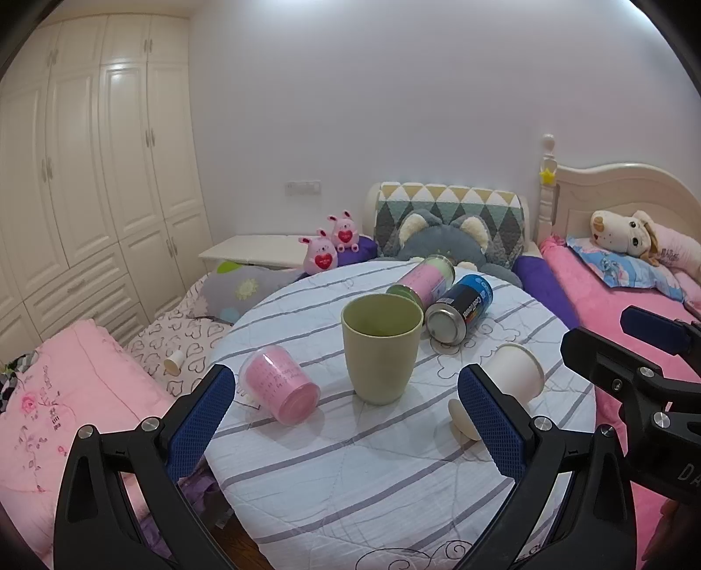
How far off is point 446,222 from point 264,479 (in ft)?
3.553

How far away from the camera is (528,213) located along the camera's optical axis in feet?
3.080

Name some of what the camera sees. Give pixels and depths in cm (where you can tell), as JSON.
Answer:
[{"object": "white paper cup", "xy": [503, 384]}, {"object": "blue can", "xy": [460, 309], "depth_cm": 32.2}, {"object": "pink cup", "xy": [280, 390], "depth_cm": 23.8}, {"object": "pink-green can", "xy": [423, 280], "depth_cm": 38.7}, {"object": "pale green cup", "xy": [380, 347], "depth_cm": 22.7}, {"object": "round table", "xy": [350, 482], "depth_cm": 19.3}]

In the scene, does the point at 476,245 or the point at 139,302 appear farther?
the point at 139,302

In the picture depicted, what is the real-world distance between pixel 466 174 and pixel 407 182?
0.297 m

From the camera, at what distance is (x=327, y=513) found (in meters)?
0.166

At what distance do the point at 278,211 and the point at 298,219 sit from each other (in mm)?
150

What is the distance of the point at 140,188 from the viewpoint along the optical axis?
1.314 meters

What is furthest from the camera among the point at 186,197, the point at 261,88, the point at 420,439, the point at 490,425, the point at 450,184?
the point at 186,197

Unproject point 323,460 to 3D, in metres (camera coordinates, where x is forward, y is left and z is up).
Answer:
(0.215, 0.020, -0.161)

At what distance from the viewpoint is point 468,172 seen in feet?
3.571

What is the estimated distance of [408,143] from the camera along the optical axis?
1.137m

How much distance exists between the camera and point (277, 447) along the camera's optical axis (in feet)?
0.749

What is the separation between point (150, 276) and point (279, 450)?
182.3 cm

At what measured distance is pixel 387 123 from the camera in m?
1.123

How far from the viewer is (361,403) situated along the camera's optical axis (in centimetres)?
27.7

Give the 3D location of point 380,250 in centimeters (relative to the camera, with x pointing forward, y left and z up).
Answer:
(117.6, -15.6, 16.5)

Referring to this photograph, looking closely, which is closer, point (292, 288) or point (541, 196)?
point (292, 288)
